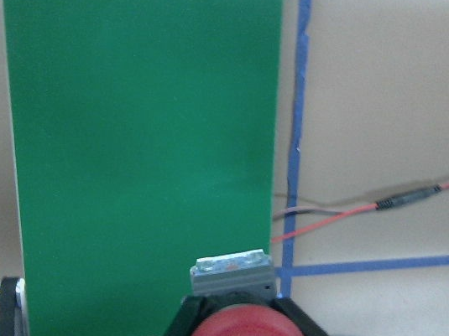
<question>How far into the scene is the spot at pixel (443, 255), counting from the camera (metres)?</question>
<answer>0.357 m.</answer>
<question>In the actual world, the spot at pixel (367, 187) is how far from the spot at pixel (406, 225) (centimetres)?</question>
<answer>The distance is about 5.4 cm.</answer>
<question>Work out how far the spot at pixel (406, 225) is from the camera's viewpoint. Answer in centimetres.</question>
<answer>I'd say 34.4 cm.</answer>
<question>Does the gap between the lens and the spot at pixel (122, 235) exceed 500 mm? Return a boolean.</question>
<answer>False</answer>
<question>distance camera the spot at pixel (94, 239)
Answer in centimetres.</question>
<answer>Somewhere near 22.4 cm.</answer>
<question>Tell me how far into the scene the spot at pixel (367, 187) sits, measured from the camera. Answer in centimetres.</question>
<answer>Approximately 33.0 cm.</answer>
